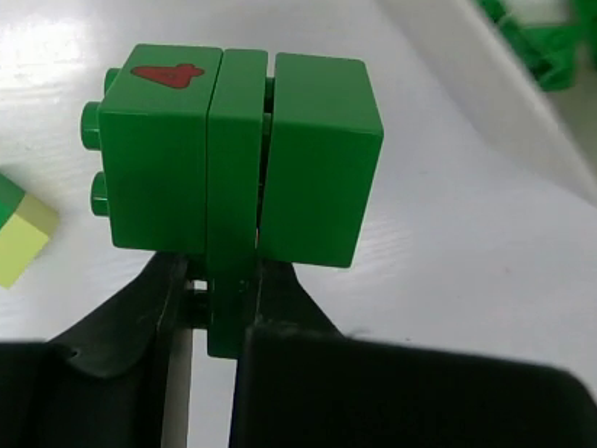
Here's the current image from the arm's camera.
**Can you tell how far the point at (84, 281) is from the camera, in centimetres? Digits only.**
28.2

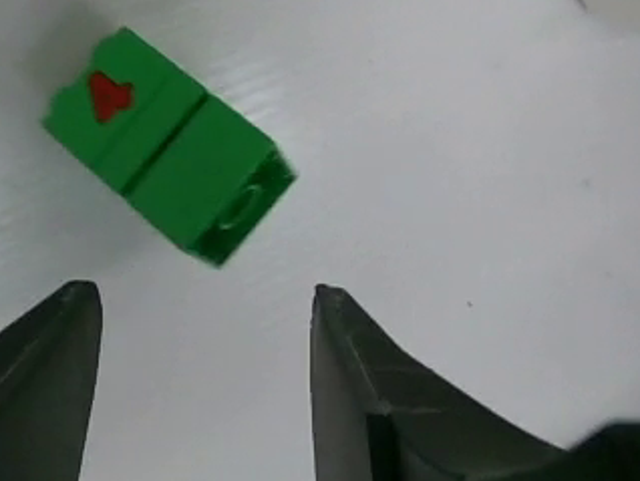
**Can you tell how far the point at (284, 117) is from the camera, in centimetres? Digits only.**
24.3

